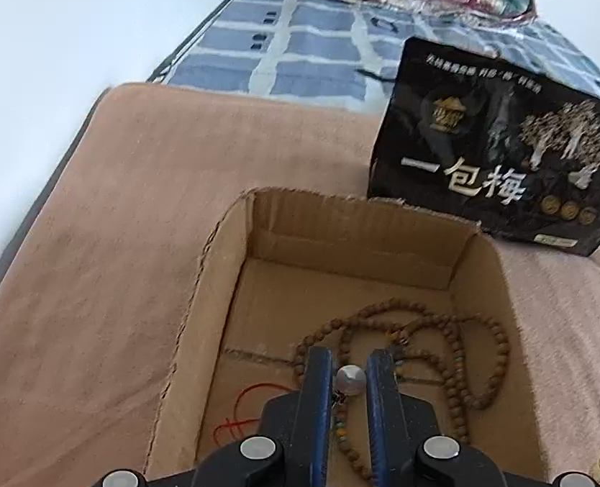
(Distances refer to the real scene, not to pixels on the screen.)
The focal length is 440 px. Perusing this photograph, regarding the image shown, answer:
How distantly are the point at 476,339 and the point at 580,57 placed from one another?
46.98 inches

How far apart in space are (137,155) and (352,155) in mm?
208

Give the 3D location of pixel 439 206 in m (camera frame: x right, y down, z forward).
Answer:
(0.115, -0.032, 0.356)

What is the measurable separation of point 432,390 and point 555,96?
247mm

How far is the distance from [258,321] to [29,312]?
16.3 centimetres

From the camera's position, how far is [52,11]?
304 millimetres

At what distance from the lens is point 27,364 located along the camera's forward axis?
0.777ft

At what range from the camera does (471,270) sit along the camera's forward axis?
0.940 ft

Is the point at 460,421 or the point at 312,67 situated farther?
the point at 312,67

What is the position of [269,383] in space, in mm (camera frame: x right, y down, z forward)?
(-19, 81, 250)

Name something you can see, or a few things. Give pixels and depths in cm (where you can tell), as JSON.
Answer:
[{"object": "box", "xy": [229, 256], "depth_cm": 27.5}, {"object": "silver bead", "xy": [350, 380]}, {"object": "brown bead strand", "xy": [478, 371]}]

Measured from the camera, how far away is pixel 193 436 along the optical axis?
0.695 ft

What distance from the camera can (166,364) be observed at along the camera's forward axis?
0.254m

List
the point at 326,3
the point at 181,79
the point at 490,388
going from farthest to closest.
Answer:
the point at 326,3 → the point at 181,79 → the point at 490,388

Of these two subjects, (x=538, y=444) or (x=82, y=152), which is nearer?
(x=538, y=444)

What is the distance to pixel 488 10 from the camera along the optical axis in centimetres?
92.3

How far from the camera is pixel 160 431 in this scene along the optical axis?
169 millimetres

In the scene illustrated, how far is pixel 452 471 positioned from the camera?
69mm
